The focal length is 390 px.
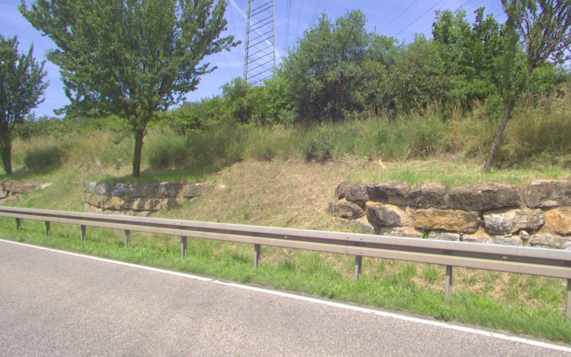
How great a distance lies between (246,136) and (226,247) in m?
6.35

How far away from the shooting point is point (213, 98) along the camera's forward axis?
20792 millimetres

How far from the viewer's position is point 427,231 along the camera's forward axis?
23.6 feet

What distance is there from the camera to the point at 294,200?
1053cm

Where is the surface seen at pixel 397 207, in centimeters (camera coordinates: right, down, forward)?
(221, 54, 757)

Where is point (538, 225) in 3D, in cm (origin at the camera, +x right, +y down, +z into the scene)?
(409, 73, 599)

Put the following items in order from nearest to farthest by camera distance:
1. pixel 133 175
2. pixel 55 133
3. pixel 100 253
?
pixel 100 253 < pixel 133 175 < pixel 55 133

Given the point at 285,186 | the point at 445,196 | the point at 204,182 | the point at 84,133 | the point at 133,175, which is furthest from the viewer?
the point at 84,133

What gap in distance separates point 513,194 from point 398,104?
619 centimetres

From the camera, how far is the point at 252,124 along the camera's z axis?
17.0 m

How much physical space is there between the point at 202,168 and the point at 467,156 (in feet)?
30.1

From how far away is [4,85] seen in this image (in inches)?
772

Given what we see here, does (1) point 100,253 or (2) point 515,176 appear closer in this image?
(2) point 515,176

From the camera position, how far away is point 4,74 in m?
19.7

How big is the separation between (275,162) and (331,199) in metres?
3.98

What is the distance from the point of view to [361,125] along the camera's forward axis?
12.4 meters

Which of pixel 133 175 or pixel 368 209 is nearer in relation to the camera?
pixel 368 209

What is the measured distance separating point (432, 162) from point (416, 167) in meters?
0.53

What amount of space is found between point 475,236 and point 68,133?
80.7ft

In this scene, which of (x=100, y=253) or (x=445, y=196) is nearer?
(x=445, y=196)

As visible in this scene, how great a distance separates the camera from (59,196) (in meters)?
18.0

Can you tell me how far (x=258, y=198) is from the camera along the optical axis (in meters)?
11.2

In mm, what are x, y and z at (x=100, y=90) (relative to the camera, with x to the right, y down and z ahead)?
(-5211, -2413, 11834)
